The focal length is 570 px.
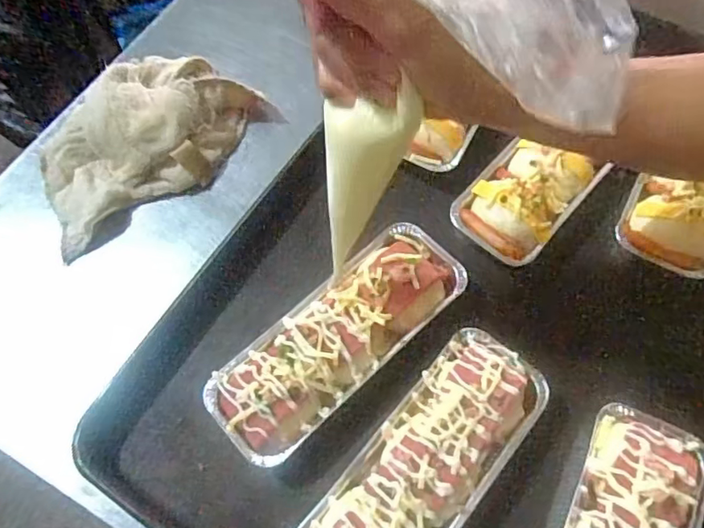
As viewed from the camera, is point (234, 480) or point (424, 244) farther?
point (424, 244)

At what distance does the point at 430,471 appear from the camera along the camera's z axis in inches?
14.01

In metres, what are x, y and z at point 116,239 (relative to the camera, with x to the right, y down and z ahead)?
(-0.201, -0.021, 0.489)

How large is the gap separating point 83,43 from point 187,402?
3.220 feet

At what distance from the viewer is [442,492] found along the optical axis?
35.3 centimetres

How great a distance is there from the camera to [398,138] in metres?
0.30

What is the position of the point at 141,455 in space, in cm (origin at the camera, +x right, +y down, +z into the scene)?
(-14.4, 13.1, 39.0)

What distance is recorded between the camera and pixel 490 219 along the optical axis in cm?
45.3

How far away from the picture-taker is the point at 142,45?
58.1 cm

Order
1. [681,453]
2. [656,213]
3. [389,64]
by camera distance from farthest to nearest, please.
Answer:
[656,213] > [681,453] > [389,64]

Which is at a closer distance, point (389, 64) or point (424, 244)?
point (389, 64)

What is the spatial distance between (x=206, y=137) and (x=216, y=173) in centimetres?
3.2

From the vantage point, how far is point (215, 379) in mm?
400

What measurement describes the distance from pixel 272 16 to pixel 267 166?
19.2 cm

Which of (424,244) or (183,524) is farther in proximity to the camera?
(424,244)

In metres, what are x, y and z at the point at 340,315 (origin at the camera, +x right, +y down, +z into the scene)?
(-0.008, 0.036, 0.401)

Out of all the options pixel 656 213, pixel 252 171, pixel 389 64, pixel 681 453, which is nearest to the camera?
pixel 389 64

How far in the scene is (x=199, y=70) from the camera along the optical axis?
21.35 inches

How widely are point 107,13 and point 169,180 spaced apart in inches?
31.59

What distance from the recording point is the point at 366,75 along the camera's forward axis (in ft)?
0.93

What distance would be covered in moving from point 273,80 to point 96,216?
21.3cm

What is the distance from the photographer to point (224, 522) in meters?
0.38

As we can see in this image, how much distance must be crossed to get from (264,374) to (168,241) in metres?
0.17
